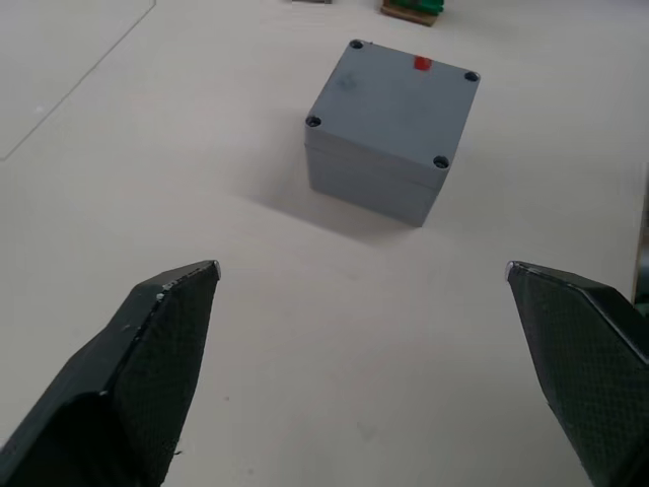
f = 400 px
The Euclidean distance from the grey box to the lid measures 4 cm.
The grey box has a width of 7 cm.
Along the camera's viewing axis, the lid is 20 cm out.
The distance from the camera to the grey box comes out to 22 cm.
